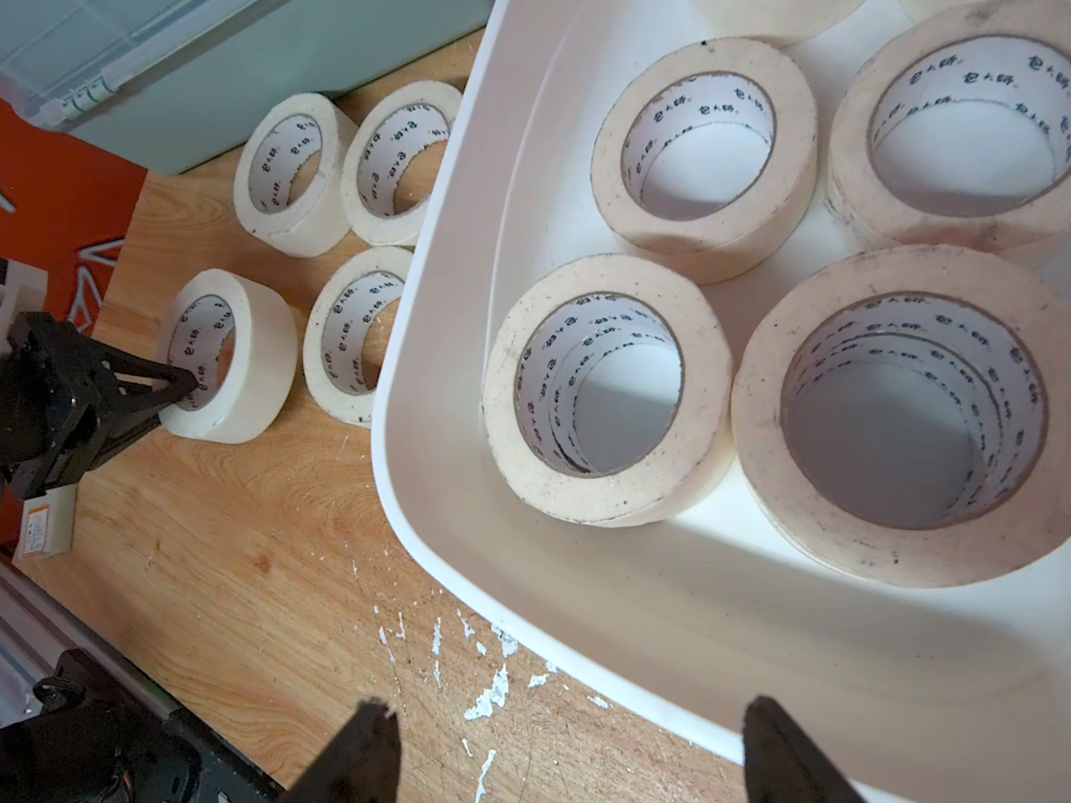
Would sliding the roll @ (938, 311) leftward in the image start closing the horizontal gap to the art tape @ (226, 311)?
Yes.
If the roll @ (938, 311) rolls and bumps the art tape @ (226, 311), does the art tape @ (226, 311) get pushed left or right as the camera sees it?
Left.
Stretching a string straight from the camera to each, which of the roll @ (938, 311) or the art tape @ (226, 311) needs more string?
The art tape.
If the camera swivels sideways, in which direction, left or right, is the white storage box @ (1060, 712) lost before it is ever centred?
Left.
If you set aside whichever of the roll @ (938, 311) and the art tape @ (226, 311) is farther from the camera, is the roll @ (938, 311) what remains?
Yes.
